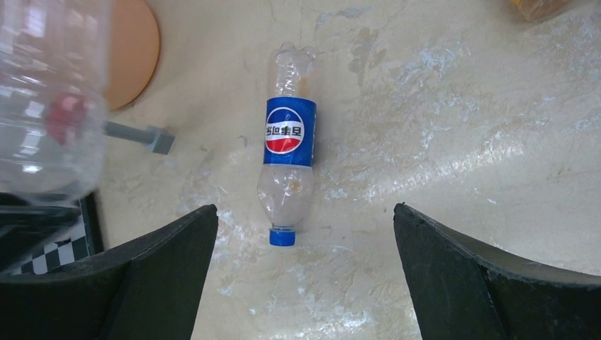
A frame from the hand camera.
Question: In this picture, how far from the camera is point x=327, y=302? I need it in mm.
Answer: Around 370 millimeters.

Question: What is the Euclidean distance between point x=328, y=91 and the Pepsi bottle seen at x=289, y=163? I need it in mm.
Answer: Around 115 millimeters.

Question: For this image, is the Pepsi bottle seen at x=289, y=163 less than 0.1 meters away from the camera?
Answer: No.

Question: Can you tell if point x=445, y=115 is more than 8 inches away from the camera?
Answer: Yes.

